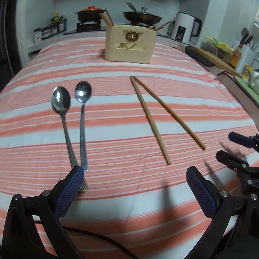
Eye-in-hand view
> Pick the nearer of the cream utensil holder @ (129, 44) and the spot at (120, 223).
That's the spot at (120, 223).
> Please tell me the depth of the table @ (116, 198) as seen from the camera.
Depth: 4.9 inches.
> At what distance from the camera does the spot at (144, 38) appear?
Its depth is about 12.0 inches.
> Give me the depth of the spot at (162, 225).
Depth: 4.1 inches.
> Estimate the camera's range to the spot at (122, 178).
Its depth is about 5.6 inches.
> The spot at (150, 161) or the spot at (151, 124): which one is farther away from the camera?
The spot at (151, 124), by depth.
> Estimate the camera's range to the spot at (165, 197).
Estimated at 5.1 inches.
